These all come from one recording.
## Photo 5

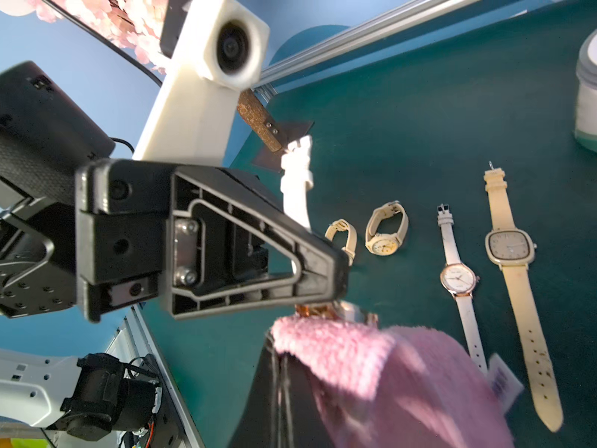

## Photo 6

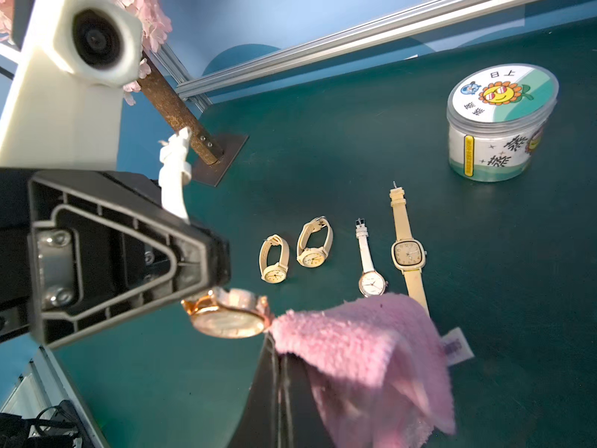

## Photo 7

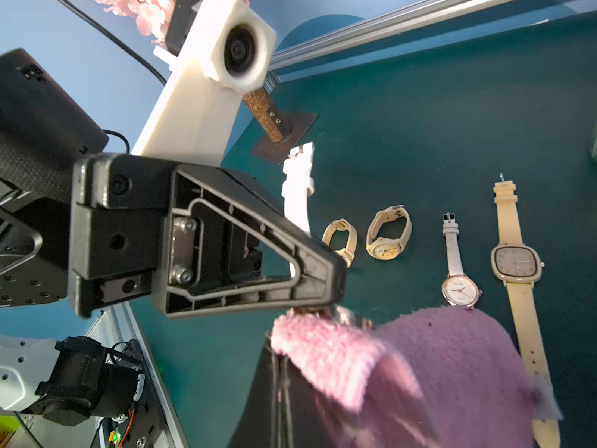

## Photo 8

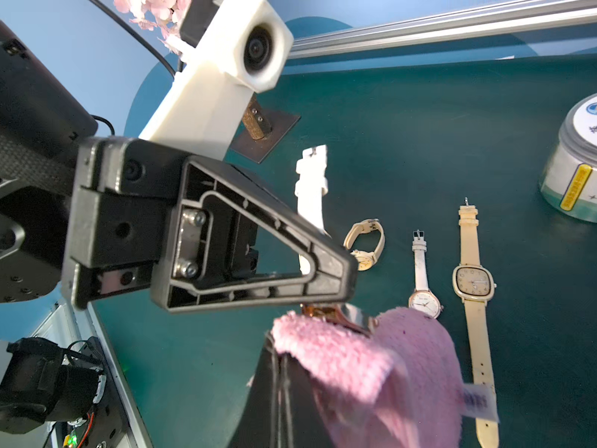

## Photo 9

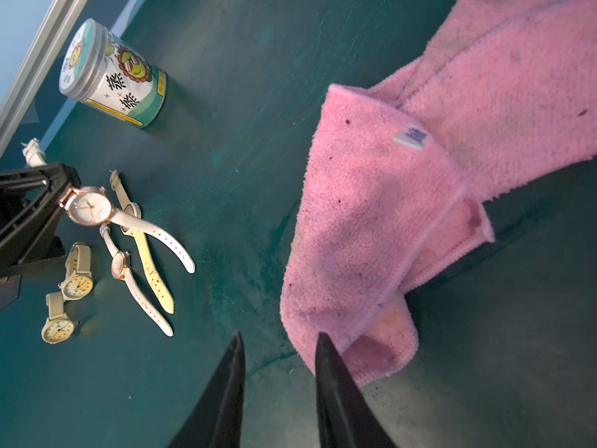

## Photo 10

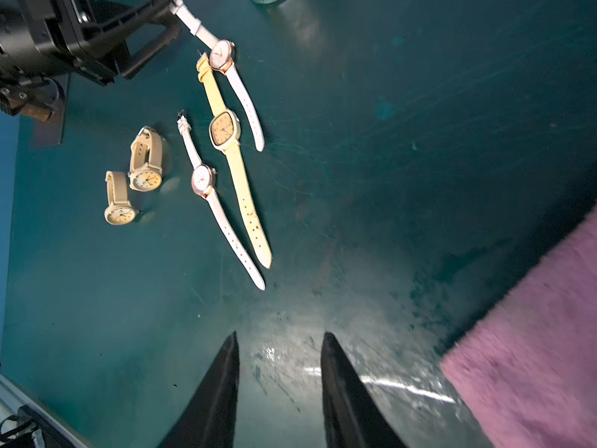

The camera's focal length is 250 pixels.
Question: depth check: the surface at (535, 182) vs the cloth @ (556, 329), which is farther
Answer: surface at (535, 182)

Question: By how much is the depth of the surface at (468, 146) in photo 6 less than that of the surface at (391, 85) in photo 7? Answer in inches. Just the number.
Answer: 8.6

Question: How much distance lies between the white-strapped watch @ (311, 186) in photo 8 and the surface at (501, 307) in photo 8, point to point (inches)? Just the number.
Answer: 10.9

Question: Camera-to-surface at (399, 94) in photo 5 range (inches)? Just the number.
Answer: 19.1

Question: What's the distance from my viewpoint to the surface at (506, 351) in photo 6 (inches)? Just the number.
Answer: 9.8

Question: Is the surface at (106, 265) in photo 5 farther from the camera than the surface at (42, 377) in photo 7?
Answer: Nope

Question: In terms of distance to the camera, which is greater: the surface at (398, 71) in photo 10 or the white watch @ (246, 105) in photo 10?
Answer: white watch @ (246, 105) in photo 10

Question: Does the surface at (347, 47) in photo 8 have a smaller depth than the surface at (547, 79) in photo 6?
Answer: Nope

